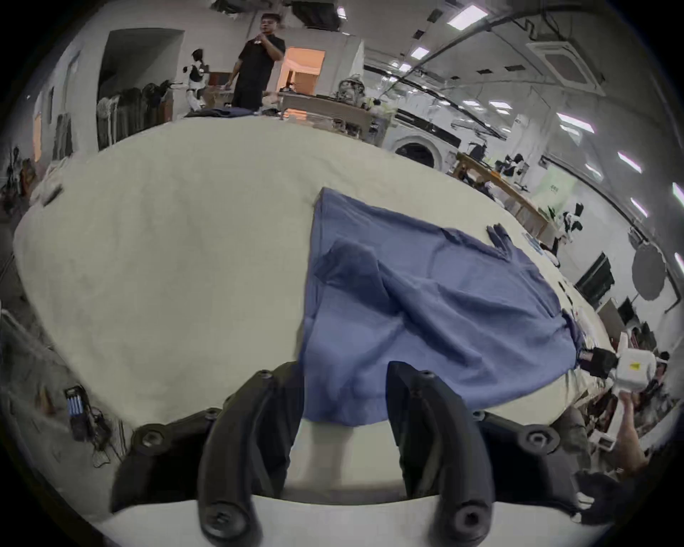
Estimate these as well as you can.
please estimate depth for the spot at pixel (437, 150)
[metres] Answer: 1.301 metres.
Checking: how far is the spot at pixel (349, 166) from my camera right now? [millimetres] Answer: 452 millimetres.
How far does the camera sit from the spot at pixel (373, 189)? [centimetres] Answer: 38.6 centimetres.
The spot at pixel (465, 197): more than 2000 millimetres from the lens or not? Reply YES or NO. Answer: NO.
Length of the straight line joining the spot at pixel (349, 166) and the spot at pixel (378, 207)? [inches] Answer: 8.6 inches.
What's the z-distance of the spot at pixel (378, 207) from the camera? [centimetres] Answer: 30.5 centimetres.
